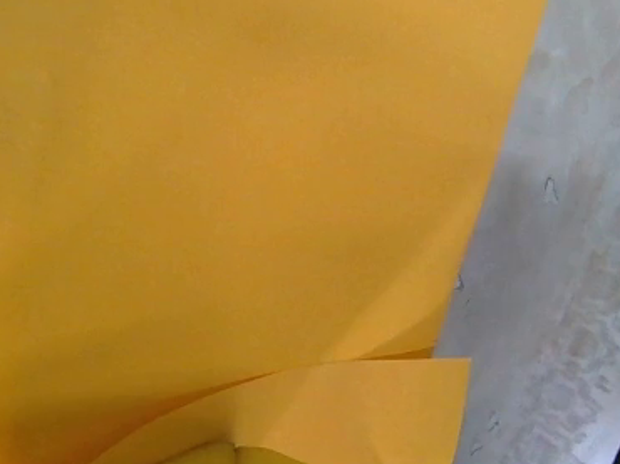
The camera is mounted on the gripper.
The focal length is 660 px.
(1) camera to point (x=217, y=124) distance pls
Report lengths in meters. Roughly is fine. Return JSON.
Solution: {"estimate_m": 0.07}
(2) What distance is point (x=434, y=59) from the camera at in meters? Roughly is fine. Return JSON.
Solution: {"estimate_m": 0.10}
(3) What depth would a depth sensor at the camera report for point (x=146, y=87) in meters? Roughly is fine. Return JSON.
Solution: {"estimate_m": 0.06}
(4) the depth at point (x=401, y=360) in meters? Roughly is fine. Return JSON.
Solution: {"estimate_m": 0.13}
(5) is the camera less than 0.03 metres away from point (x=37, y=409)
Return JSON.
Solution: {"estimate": false}
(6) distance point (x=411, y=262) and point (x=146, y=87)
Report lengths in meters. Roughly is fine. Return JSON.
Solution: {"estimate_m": 0.07}
